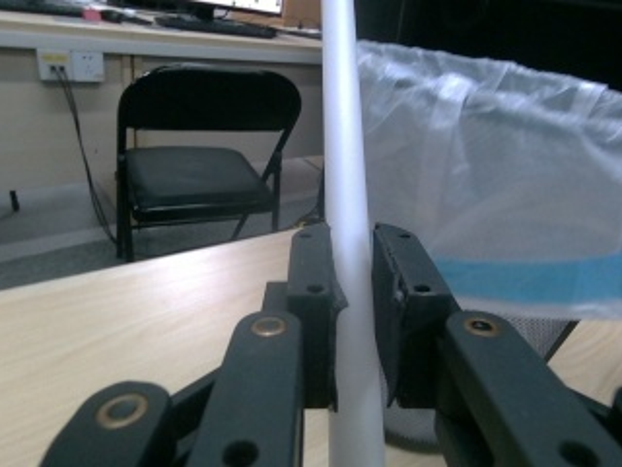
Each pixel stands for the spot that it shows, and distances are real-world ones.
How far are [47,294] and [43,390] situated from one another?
0.388 feet

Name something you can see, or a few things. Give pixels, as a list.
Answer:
- clear plastic liner (539, 195)
- black folding chair (191, 144)

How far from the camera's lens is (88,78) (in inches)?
50.48

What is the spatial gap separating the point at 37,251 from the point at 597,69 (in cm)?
184.8

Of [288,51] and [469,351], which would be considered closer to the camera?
[469,351]

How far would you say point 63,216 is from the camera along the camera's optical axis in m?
1.67

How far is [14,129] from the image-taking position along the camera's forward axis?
124.8 cm

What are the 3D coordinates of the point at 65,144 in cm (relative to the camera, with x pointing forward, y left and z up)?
(134.7, 78.9, 28.4)

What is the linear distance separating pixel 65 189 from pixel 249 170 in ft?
3.31

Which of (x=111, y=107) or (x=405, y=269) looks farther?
(x=111, y=107)

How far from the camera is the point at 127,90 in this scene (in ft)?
2.93

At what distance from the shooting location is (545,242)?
0.20 m

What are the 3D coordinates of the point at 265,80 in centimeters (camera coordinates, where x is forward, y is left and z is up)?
(99.6, 10.8, 36.1)

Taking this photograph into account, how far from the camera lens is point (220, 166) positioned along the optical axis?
4.362 ft

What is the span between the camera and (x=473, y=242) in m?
0.21

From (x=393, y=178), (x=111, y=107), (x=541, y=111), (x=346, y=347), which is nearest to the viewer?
(x=346, y=347)

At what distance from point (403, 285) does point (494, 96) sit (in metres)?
0.14

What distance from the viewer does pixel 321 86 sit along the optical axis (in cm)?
190.0
